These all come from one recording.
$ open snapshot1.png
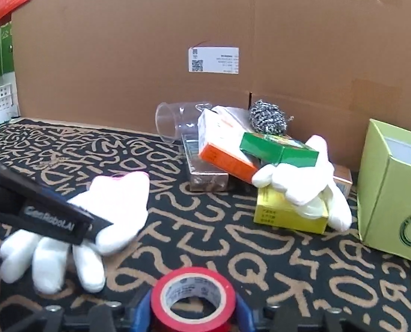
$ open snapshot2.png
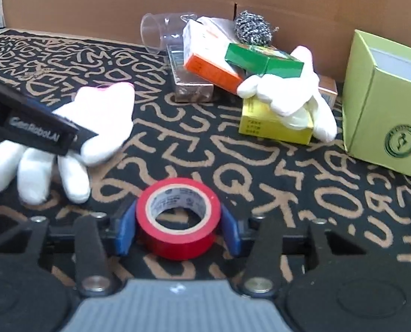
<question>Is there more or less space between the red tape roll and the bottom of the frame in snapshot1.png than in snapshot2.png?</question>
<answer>less</answer>
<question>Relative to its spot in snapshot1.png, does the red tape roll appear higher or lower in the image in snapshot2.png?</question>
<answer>higher</answer>
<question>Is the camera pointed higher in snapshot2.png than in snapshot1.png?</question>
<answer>no</answer>
